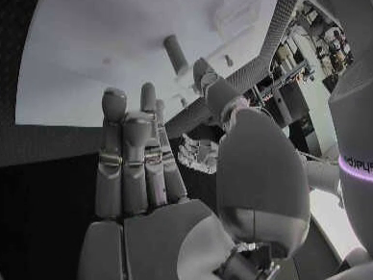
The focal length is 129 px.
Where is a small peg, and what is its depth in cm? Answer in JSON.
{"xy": [176, 53], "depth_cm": 12.7}
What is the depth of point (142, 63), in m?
0.156
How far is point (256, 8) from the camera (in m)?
0.157
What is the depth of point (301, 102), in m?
1.077
